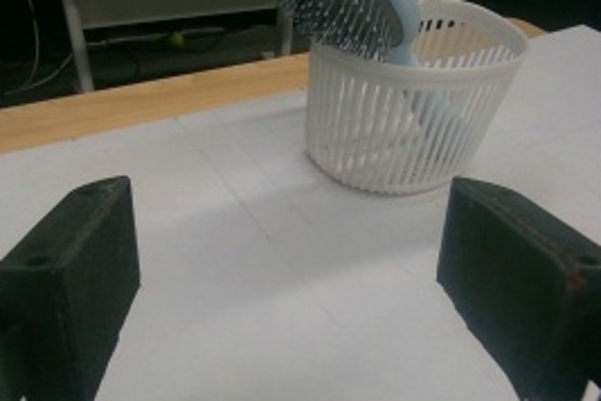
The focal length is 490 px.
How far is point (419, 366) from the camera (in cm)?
24.3
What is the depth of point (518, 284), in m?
0.09
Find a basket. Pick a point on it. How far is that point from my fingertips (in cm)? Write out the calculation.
Where the fingertips would meet: at (287, 222), depth ~ 10.8 cm
Basket: at (397, 116), depth ~ 28.6 cm
Ahead = object depth - fingertip depth = 28.6 - 10.8 = 17.8 cm
Right of the fingertips ~ 7.2 cm
Down from the fingertips ~ -7.0 cm
Distance = sqrt(ahead**2 + right**2 + down**2) = sqrt(17.8**2 + 7.2**2 + (-7.0)**2) = 20.4 cm
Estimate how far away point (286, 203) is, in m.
0.32
